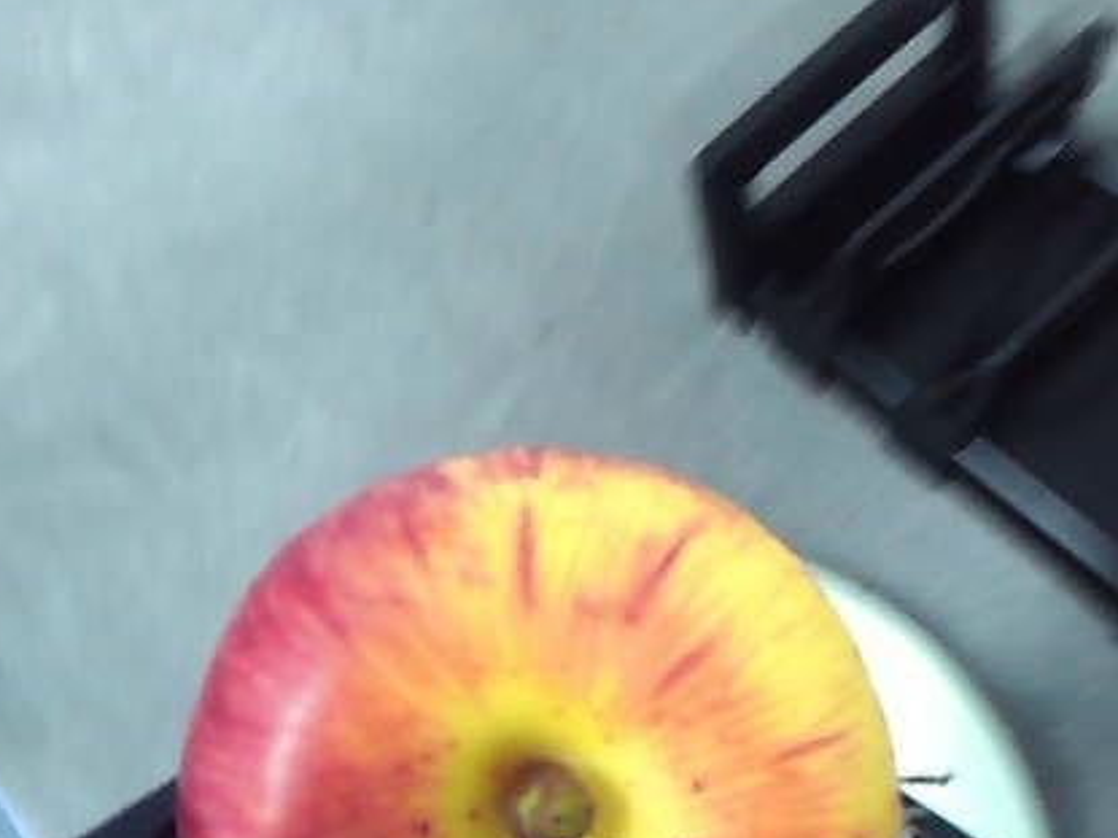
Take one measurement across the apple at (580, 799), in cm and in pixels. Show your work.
Real size ≈ 6.3 cm
Endpoints: (178, 821), (896, 783)
Apparent size = √((896 - 178)² + (821 - 783)²) = 719 px
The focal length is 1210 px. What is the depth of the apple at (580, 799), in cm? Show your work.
Distance from the camera = focal length · real size / apparent size = 1210 · 6.3 / 719 = 10.6 cm
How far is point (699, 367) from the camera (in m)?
0.413
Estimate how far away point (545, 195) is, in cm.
45.1
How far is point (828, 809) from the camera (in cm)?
10.2
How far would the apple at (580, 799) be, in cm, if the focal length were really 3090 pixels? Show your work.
Distance from the camera = focal length · real size / apparent size = 3090 · 6.3 / 719 = 27.1 cm
